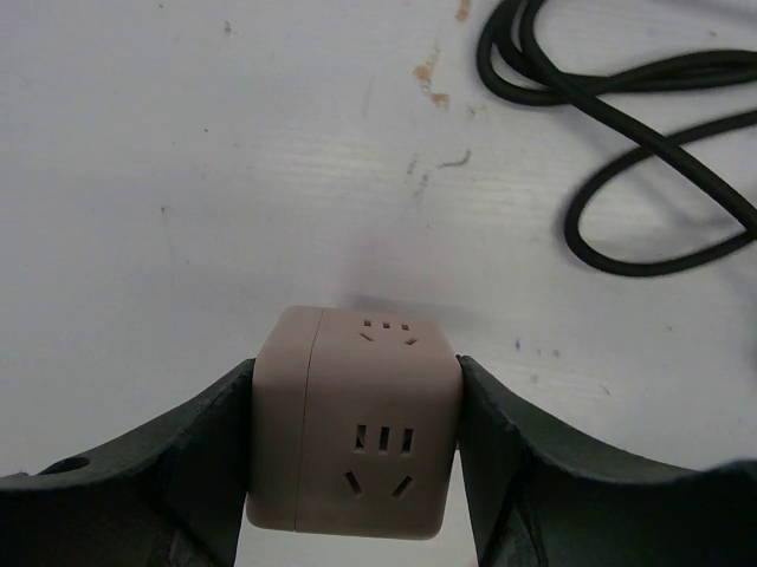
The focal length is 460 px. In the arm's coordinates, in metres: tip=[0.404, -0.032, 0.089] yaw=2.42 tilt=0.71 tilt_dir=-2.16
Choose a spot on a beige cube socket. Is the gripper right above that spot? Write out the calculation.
Beige cube socket: pixel (355, 414)
Going straight down, the gripper lands at: (360, 363)
Offset right in the image ≈ 0.004 m
Offset up in the image ≈ -0.003 m
Image right, in the arm's axes = (cos(yaw), sin(yaw)) = (cos(2.42), sin(2.42)) = (-0.751, 0.661)
Image up, in the arm's axes = (-sin(yaw), cos(yaw)) = (-0.661, -0.751)
Move = offset right × image right + offset up × image up = 0.004 × (-0.751, 0.661) + (-0.003) × (-0.661, -0.751) = (-0.001, 0.005) m
Goal = tip + move = (0.404, -0.032) + (-0.001, 0.005) = (0.403, -0.027) m
Length of the move = √((-0.001)² + 0.005²) = 0.005 m
Lined up (within 0.02 m)? 0.005 < 0.02, so yes
